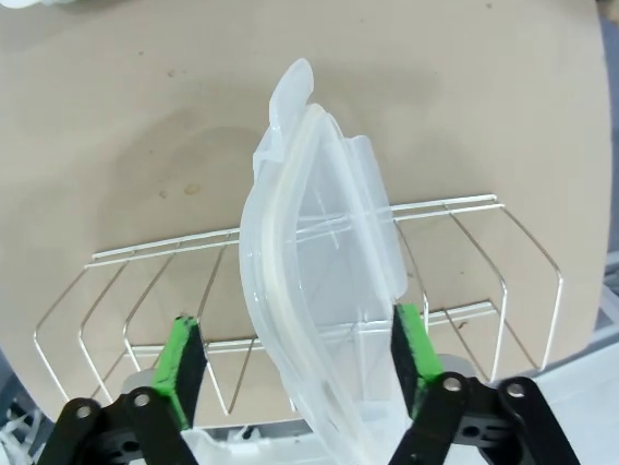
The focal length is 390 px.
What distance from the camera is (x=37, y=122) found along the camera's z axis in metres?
0.240

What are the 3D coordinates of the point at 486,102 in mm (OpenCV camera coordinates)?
(116, -86, 233)

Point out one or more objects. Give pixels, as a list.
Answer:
- wire rack [154, 297]
- clear lid [322, 297]

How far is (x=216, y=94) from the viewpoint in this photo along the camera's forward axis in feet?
0.773

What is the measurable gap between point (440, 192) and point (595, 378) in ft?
5.183

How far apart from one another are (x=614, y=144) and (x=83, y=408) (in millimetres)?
1543

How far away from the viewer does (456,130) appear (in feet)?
0.792

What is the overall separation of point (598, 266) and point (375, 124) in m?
0.231

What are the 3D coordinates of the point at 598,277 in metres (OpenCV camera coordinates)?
(0.253, 0.038, 0.280)

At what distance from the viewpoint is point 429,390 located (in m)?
0.094

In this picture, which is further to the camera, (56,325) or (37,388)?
(37,388)

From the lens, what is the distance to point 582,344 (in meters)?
0.308

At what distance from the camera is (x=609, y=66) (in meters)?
0.970

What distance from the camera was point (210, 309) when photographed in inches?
11.51

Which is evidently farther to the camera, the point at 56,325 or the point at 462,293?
the point at 56,325

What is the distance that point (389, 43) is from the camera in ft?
0.730

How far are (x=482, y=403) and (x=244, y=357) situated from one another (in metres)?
0.245

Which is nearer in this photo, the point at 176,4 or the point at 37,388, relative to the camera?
the point at 176,4
